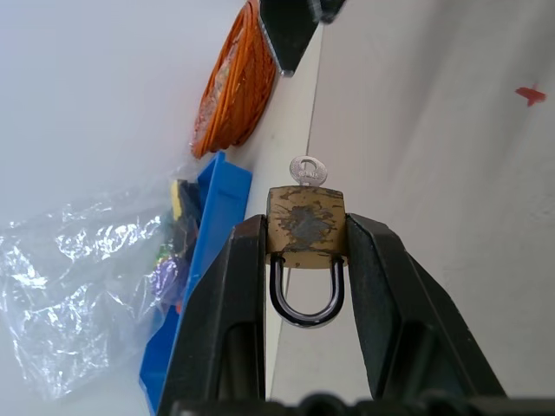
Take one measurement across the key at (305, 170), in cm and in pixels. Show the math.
Real size ≈ 1.3 cm
Endpoints: (289, 170), (326, 170)
Size in the image = 326 - 289 = 37 px
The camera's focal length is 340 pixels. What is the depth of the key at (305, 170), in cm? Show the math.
Distance from the camera = focal length × real size / size in the image = 340 × 1.3 / 37 = 11.9 cm
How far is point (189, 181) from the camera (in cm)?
55.7
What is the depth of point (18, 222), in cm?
52.3
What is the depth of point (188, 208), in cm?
52.7
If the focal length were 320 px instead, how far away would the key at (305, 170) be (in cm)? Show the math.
Distance from the camera = focal length × real size / size in the image = 320 × 1.3 / 37 = 11.2 cm
